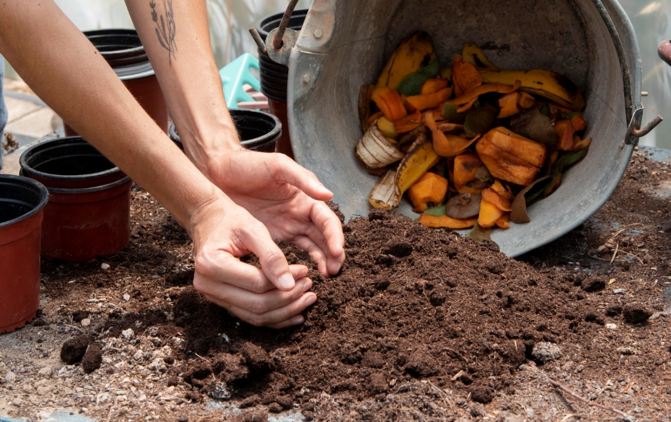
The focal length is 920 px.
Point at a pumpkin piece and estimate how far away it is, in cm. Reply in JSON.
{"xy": [518, 146], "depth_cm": 110.6}
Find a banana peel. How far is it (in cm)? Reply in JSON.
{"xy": [539, 85], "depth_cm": 114.7}
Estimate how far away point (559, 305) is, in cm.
93.9
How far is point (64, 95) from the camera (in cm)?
88.0
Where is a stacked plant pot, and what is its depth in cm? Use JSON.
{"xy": [277, 76], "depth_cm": 130.6}
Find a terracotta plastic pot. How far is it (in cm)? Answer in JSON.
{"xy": [79, 200], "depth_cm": 105.2}
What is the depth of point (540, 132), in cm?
111.0
